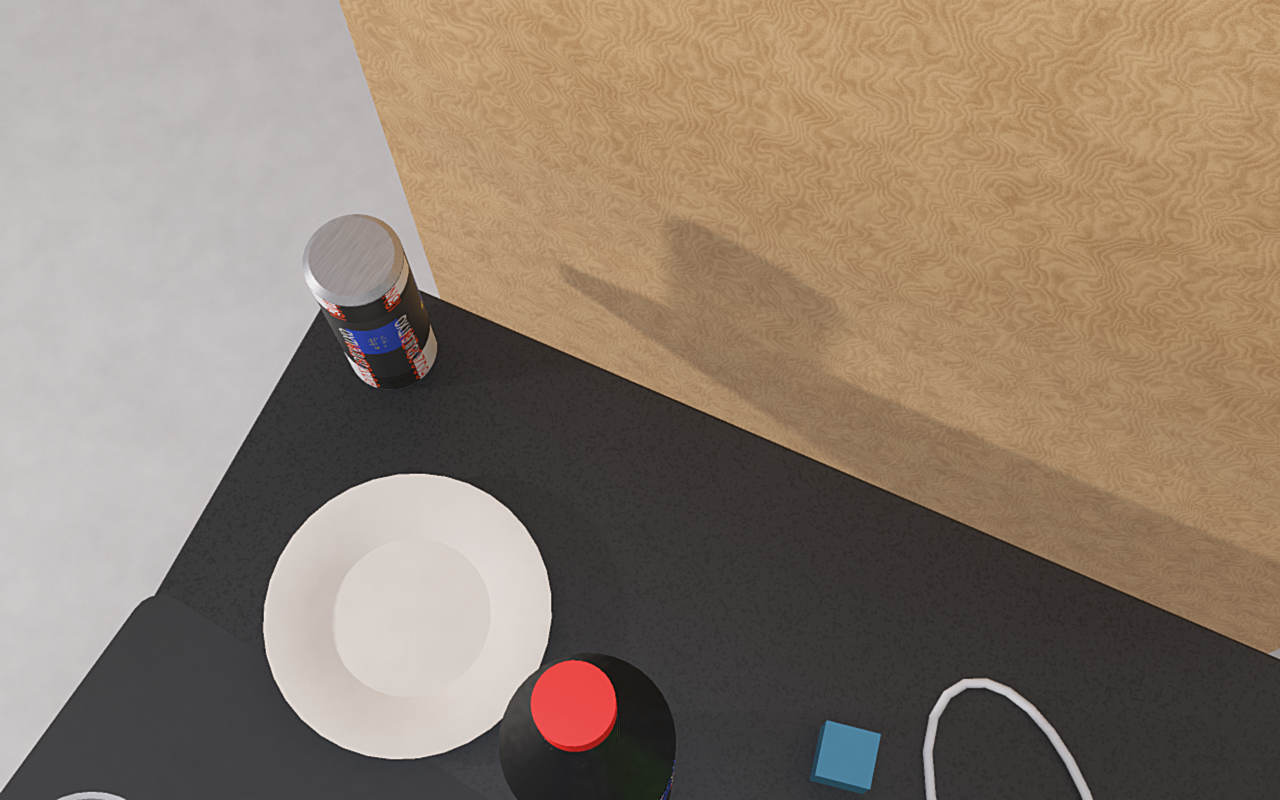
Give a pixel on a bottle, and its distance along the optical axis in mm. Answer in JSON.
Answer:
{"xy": [588, 733], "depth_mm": 514}

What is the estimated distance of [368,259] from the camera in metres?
0.761

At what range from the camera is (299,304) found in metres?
1.663

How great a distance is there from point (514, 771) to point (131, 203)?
50.54 inches

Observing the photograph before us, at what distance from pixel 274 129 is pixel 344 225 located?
1.038m

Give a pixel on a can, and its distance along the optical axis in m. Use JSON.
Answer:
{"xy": [371, 300], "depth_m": 0.757}

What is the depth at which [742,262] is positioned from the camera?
2.787 ft

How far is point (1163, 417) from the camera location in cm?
79.2

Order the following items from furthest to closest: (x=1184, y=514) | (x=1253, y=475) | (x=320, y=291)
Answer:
(x=1184, y=514) → (x=1253, y=475) → (x=320, y=291)

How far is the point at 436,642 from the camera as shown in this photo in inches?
32.41

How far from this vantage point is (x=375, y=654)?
0.821m

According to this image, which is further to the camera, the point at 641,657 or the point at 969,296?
the point at 641,657

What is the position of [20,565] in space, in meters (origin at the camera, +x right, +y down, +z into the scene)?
(-0.662, 0.177, 1.563)

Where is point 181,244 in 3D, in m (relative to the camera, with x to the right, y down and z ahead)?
(-0.530, -0.180, 1.690)

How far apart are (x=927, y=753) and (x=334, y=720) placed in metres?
0.324

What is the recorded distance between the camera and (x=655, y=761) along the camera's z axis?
60.6 cm

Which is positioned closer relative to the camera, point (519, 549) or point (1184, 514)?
point (519, 549)

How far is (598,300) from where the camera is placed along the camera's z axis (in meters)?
1.004

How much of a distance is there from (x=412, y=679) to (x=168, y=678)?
13.8 centimetres
